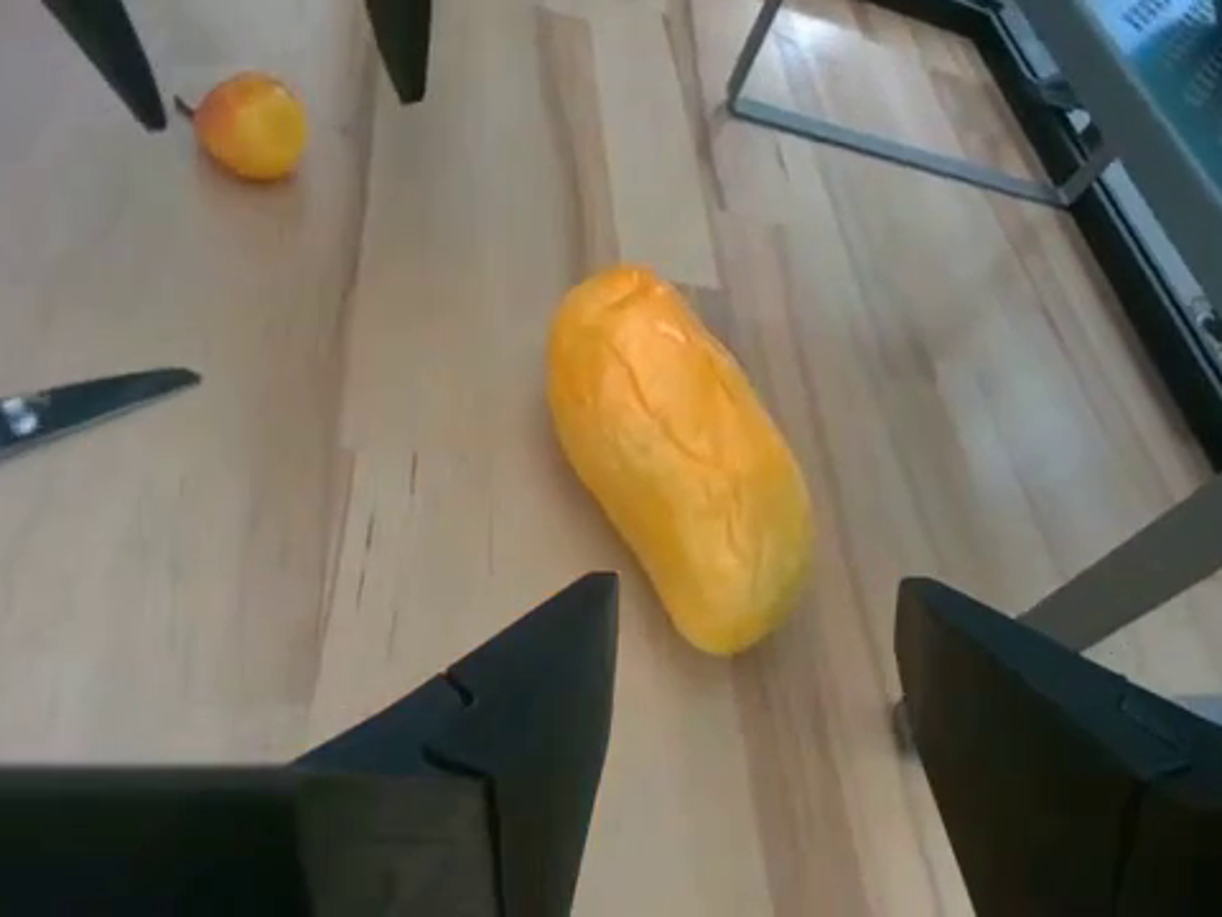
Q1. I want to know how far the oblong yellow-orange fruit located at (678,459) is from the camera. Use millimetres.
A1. 218 millimetres

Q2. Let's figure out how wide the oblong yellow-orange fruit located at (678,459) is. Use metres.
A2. 0.054 metres

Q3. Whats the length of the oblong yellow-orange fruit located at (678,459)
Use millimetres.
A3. 112 millimetres

